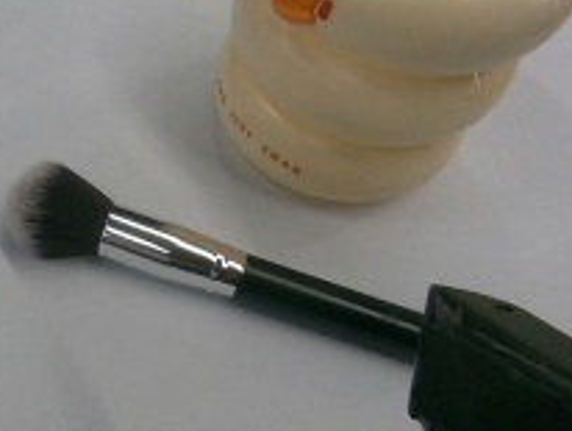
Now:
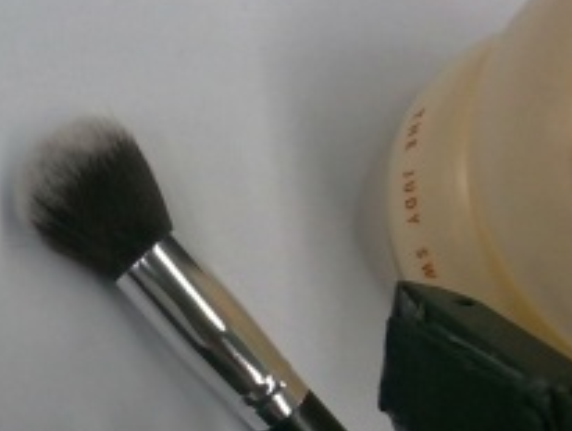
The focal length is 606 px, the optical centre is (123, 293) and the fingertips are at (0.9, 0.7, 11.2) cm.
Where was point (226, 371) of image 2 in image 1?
[190, 268]
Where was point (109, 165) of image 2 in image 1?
[60, 179]
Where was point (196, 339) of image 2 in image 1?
[160, 258]
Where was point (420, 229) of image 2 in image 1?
[257, 138]
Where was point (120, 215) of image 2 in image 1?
[81, 205]
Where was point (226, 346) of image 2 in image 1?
[181, 247]
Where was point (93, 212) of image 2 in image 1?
[64, 209]
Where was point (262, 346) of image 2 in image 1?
[206, 240]
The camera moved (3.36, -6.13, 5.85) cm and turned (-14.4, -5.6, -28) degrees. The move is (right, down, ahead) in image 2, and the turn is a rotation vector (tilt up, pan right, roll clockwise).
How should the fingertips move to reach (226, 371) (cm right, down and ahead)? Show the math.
Match in image 1: (190, 268)
Lens distortion: small
With the camera's turn undone = (190, 268) rotated by (14.4, 5.6, 28) degrees = (294, 167)
Parallax in y = 167 − 371 = -204 px
Pixels from centre = 167 − 293 = -126 px
Depth = (focal length × move down − pixels from centre × move ahead) ÷ parallax = (606 × (-6.13) − (-126) × 5.85) ÷ (-204) = (-3714.78 − (-737.1)) ÷ (-204) = -2977.68 ÷ (-204) = 14.6 cm
Right of the camera = (x − centre x) × depth ÷ focal length = (226 − 123) × 14.6 ÷ 606 = 2.5 cm
Down from the camera = (y − centre y) × depth ÷ focal length = (371 − 293) × 14.6 ÷ 606 = 1.9 cm
From the fingertips = (right, down, depth) − fingertips = (2.5, 1.9, 14.6) − (0.9, 0.7, 11.2) = (1.6, 1.2, 3.4) cm
If I closed now, would that point be between the fingertips? no
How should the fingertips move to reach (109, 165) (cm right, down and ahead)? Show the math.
Match in image 1: (60, 179)
Lens distortion: small
With the camera's turn undone = (60, 179) rotated by (14.4, 5.6, 28) degrees = (219, 13)
Parallax in y = 13 − 165 = -152 px
Pixels from centre = 13 − 293 = -280 px
Depth = (focal length × move down − pixels from centre × move ahead) ÷ parallax = (606 × (-6.13) − (-280) × 5.85) ÷ (-152) = (-3714.78 − (-1638)) ÷ (-152) = -2076.78 ÷ (-152) = 13.7 cm
Right of the camera = (x − centre x) × depth ÷ focal length = (109 − 123) × 13.7 ÷ 606 = -0.3 cm
Down from the camera = (y − centre y) × depth ÷ focal length = (165 − 293) × 13.7 ÷ 606 = -2.9 cm
From the fingertips = (right, down, depth) − fingertips = (-0.3, -2.9, 13.7) − (0.9, 0.7, 11.2) = (-1.2, -3.6, 2.5) cm
If I closed now, would that point be between the fingertips? no
